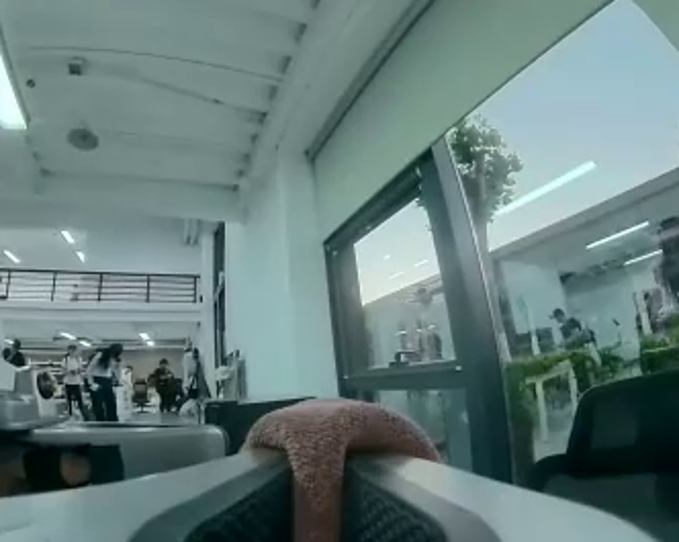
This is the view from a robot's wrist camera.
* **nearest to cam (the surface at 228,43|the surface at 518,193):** the surface at 518,193
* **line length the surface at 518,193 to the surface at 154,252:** 4.0m
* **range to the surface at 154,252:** 3.6m
